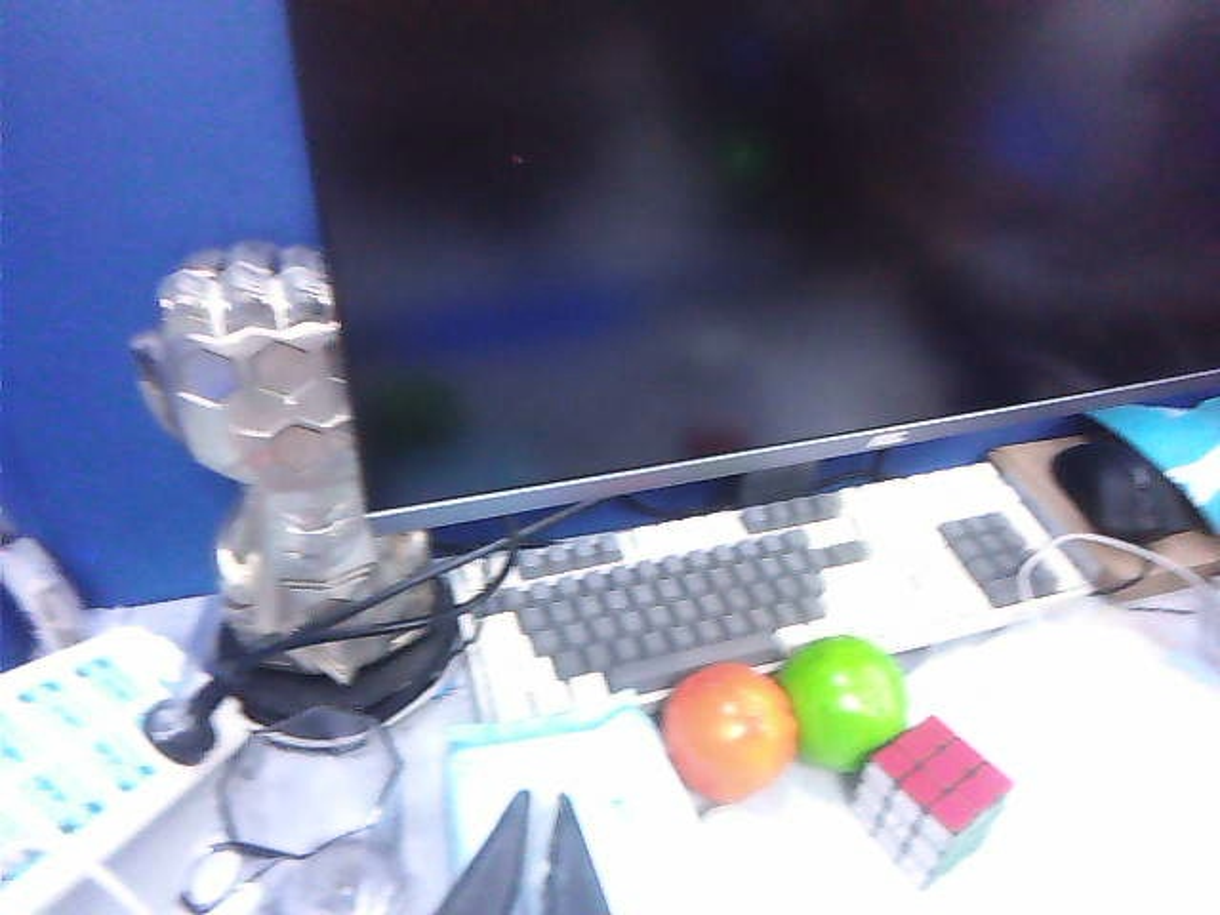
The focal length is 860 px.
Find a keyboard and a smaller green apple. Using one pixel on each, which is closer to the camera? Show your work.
Keyboard: pixel (904, 563), depth ≈ 63.0 cm
Smaller green apple: pixel (845, 687), depth ≈ 49.6 cm
Comparison: 49.6 < 63.0
Answer: smaller green apple
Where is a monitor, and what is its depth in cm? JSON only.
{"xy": [654, 243], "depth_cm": 38.7}
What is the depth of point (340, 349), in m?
0.371
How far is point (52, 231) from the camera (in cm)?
44.8
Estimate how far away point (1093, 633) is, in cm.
63.1
